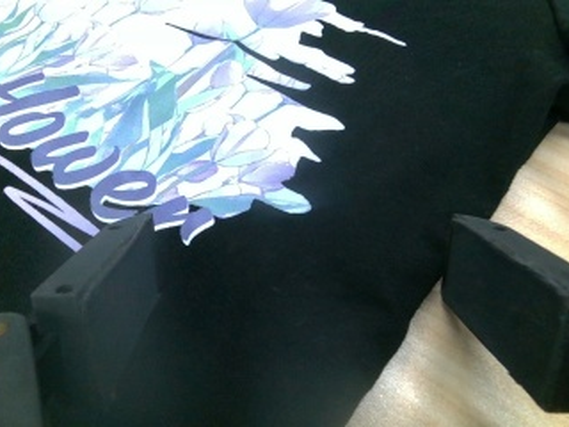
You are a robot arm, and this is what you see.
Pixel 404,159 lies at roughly 5 inches from the camera.
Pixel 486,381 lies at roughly 4 inches from the camera.
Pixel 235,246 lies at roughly 4 inches from the camera.
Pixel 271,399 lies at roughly 3 inches from the camera.
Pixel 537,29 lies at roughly 6 inches from the camera.
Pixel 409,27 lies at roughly 6 inches from the camera.
